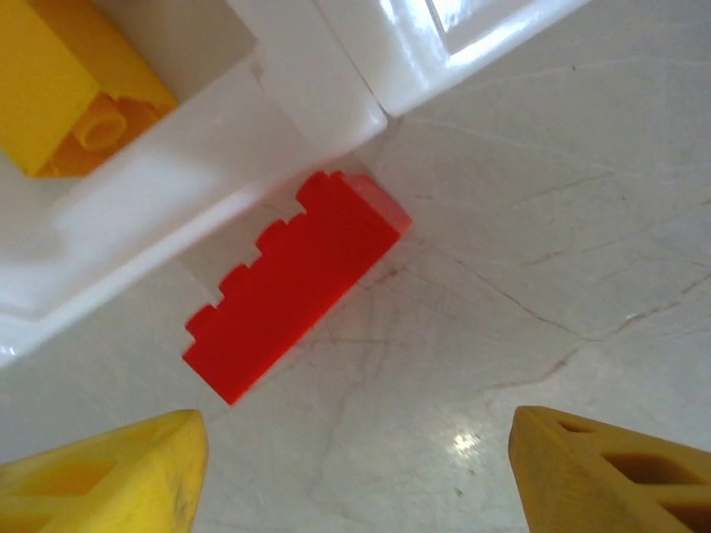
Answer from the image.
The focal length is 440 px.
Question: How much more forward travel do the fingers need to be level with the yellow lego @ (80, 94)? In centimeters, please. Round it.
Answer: About 4 centimeters.

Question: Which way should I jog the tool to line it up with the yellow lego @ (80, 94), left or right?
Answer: Left.

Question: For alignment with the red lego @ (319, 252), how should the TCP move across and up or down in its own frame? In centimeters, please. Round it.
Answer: Left by 1 centimeter; up by 3 centimeters.

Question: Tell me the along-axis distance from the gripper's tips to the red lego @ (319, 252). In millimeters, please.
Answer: About 25 millimeters.

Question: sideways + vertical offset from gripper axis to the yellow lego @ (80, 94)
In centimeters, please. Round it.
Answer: Left by 6 centimeters; up by 6 centimeters.

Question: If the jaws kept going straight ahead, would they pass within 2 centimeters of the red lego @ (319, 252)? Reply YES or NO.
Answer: NO.

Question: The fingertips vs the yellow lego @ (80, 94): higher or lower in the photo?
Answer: The fingertips are lower in the photo.

